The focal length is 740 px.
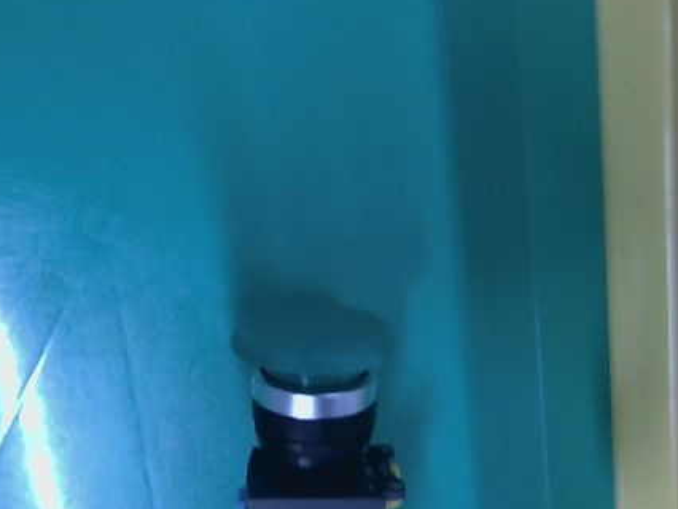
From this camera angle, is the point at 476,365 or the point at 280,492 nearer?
the point at 280,492

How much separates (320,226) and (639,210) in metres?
0.074

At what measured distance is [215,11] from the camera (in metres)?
0.176

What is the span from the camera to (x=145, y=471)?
7.62 inches

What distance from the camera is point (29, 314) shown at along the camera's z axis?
0.185 m

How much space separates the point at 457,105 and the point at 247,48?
5.2 cm

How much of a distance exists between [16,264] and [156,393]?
1.92 inches

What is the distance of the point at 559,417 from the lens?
19.3cm

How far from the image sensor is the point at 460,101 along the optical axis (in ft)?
0.597

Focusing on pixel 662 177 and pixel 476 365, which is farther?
pixel 476 365

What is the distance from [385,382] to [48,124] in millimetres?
107

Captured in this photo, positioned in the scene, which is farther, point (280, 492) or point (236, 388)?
point (236, 388)

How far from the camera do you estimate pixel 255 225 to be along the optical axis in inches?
7.28

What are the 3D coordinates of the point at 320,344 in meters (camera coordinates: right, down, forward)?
(-0.005, 0.022, 0.182)

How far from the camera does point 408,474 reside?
0.198 meters

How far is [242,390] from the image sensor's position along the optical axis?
19.2 centimetres

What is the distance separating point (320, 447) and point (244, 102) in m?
0.084

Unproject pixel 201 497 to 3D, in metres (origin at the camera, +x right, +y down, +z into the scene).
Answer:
(-0.037, 0.066, 0.196)

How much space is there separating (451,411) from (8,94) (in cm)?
13.7

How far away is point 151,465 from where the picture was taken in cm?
19.4

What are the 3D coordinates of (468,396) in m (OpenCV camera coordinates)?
(0.034, 0.037, 0.194)
